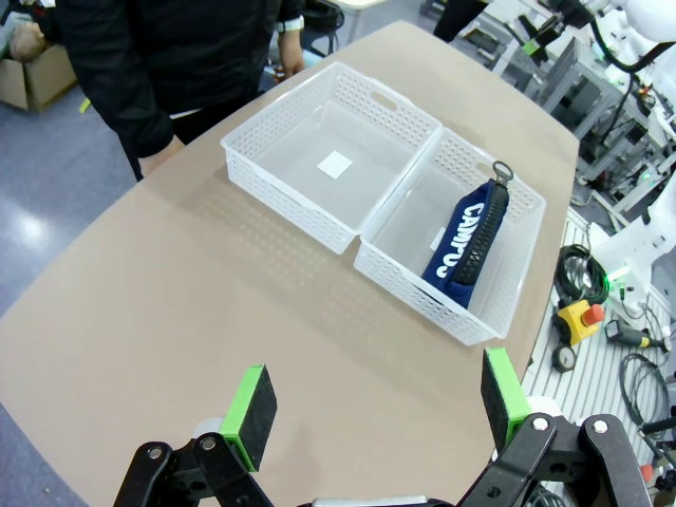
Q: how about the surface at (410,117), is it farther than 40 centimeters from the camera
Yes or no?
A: Yes.
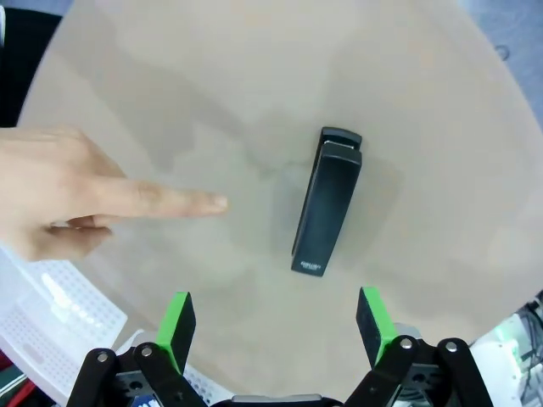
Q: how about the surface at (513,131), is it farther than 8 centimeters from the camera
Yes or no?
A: Yes.
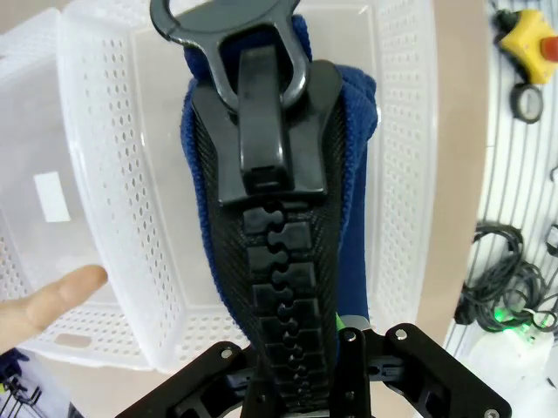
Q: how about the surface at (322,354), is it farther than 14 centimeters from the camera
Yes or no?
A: No.
